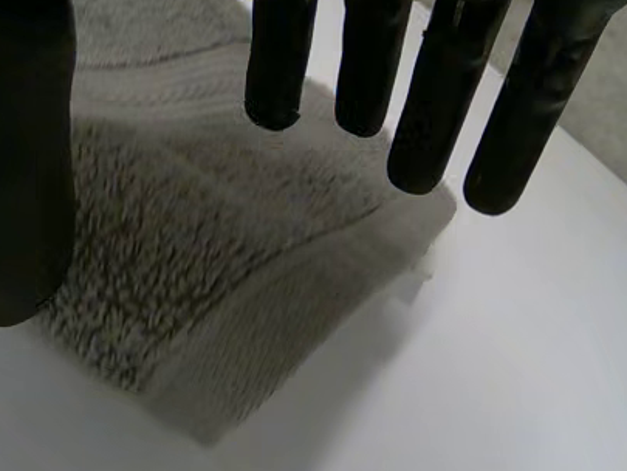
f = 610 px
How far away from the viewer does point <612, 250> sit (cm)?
46.4
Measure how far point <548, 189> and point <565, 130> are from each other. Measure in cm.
14.4
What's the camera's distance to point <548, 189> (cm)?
47.9
